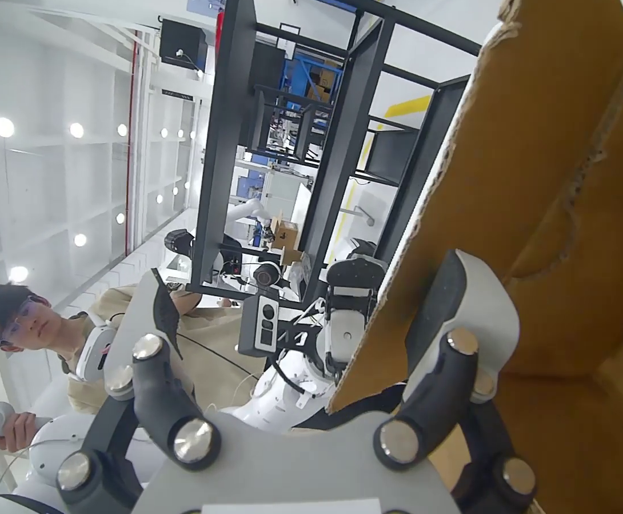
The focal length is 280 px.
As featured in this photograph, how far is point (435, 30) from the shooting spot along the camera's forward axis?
1.974 feet

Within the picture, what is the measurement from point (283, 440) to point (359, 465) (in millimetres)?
18

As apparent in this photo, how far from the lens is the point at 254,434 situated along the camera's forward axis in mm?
67

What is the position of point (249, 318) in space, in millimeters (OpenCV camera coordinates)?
(-72, 71, 313)

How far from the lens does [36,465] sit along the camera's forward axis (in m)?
0.377

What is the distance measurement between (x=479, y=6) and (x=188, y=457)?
2.147 metres

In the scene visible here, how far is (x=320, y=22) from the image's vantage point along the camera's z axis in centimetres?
334.1

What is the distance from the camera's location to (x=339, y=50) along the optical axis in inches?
34.26

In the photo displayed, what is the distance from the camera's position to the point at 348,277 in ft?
0.957

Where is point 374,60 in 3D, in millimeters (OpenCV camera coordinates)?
(144, -452, 613)

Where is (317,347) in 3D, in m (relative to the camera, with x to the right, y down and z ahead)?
(0.004, 0.112, 0.343)

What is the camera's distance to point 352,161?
2.261 ft

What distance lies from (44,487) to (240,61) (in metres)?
0.904

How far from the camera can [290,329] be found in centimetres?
36.5

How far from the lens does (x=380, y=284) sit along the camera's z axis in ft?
0.959
